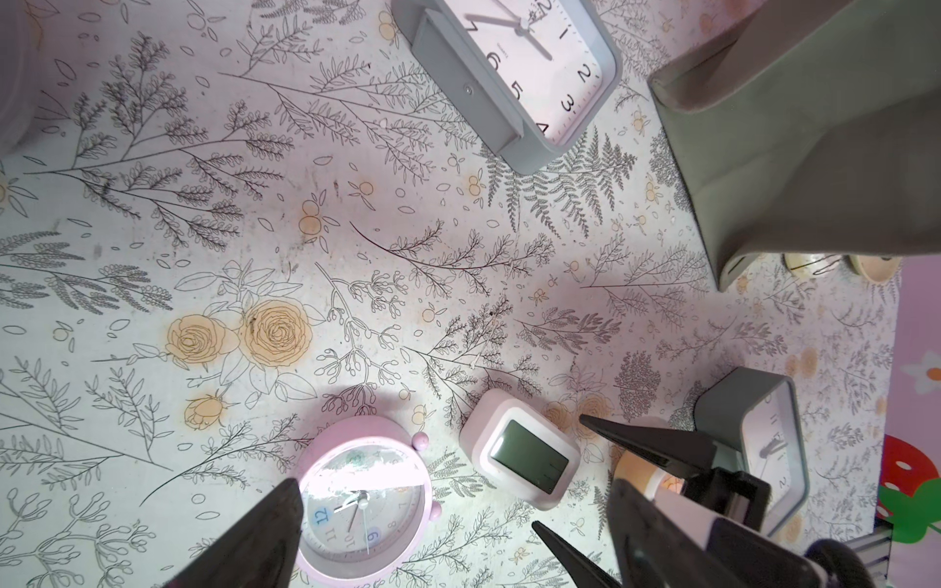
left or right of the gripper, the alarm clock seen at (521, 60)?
right

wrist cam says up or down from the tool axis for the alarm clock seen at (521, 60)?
up

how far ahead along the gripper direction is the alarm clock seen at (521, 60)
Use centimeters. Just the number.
20.2

